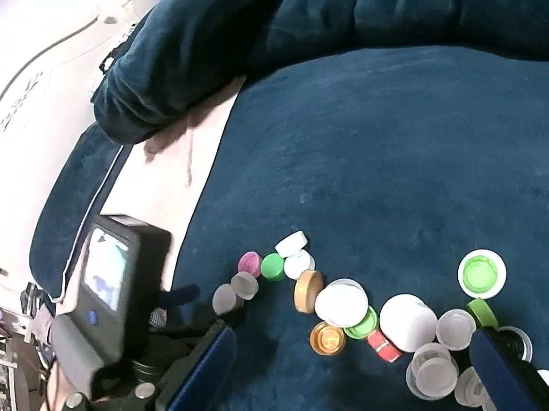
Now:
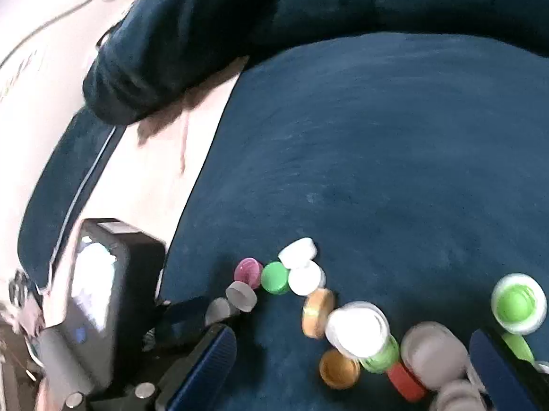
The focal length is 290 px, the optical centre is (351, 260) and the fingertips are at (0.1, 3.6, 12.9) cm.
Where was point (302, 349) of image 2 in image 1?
[296, 325]
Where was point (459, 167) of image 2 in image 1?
[428, 162]
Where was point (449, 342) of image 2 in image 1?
[420, 310]
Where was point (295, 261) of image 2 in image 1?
[289, 251]
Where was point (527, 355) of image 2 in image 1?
[491, 319]
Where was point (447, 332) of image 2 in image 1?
[419, 302]
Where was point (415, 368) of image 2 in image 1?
[391, 333]
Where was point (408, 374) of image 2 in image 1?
[386, 340]
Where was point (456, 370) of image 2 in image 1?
[427, 334]
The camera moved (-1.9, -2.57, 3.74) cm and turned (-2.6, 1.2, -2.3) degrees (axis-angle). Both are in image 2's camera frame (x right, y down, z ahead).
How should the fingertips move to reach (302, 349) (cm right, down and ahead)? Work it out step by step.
Same point in image 1: (296, 325)
Lens distortion: small
With the camera's turn undone = (296, 325) rotated by (2.6, -1.2, 2.3) degrees = (288, 309)
Parallax in y = 309 - 349 = -40 px
Pixels from centre = 309 - 260 = 49 px
Depth = (focal length * move down - pixels from centre * move ahead) / parallax = (290 * (-2.57) - 49 * 3.74) / (-40) = (-745.3 - 183.26) / (-40) = -928.56 / (-40) = 23.2 cm
Right of the camera ≈ -4.1 cm
Down from the camera ≈ 7.5 cm
From the fingertips = (right, down, depth) - fingertips = (-4.1, 7.5, 23.2) - (0.1, 3.6, 12.9) = (-4.2, 3.9, 10.3) cm
Between the fingers? no
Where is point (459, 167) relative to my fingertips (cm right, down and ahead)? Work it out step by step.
Same point in image 1: (428, 162)
Lens distortion: too large to triangulate
Estimated depth ≈ 22.9 cm
Right of the camera ≈ 9.3 cm
Down from the camera ≈ -8.0 cm
From the fingertips = (right, down, depth) - fingertips = (9.3, -8.0, 22.9) - (0.1, 3.6, 12.9) = (9.2, -11.6, 10.0) cm
Between the fingers? no
